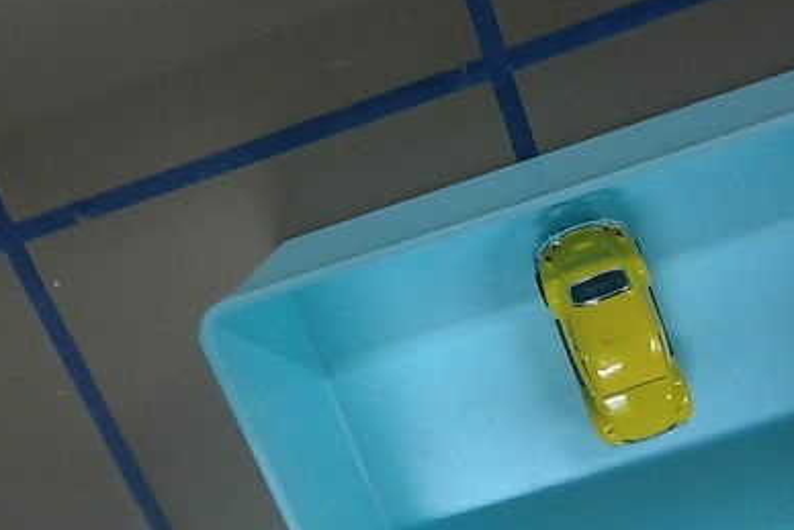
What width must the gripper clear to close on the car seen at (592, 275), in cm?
Roughly 4.4 centimeters.

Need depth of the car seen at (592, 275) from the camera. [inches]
Roughly 16.0 inches.

